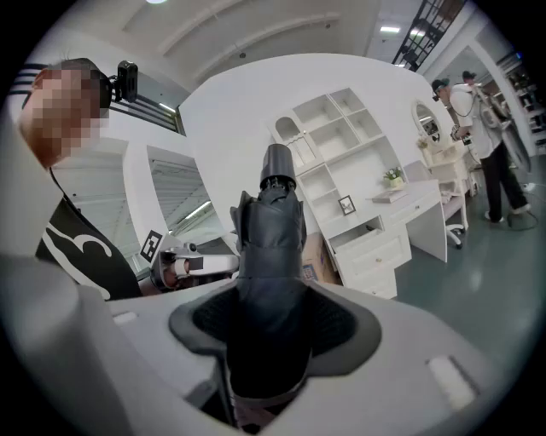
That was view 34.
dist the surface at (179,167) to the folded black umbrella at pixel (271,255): 2.35 metres
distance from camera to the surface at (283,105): 1.33 metres
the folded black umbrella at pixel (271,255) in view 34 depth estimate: 0.10 metres
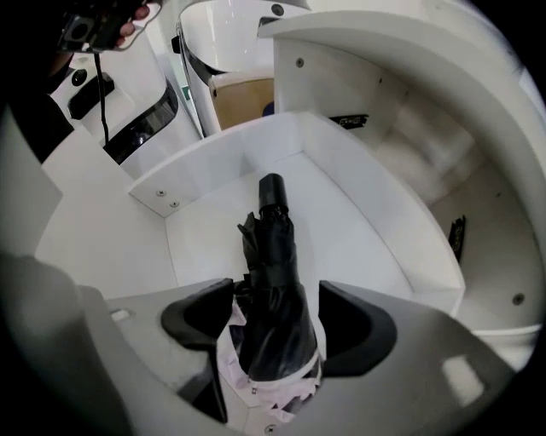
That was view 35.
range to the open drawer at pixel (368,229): 0.18 metres
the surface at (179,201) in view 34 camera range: 3.15 metres
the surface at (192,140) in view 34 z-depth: 1.69 metres
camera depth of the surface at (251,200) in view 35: 0.19 metres
